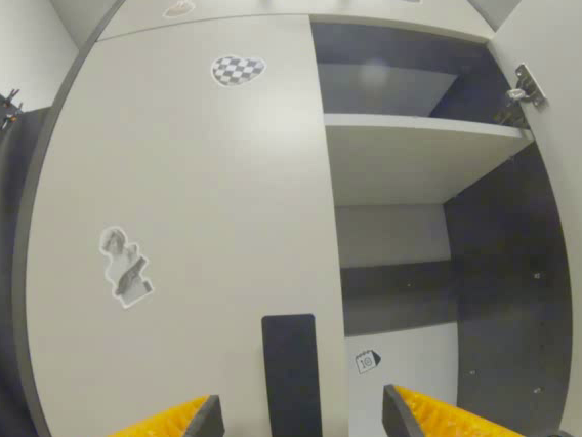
**Question:** how far is the black vertical handle @ x=293, y=402 from the spot at x=61, y=416 in real life
(Unit: inches)
**Answer:** 8.2 in

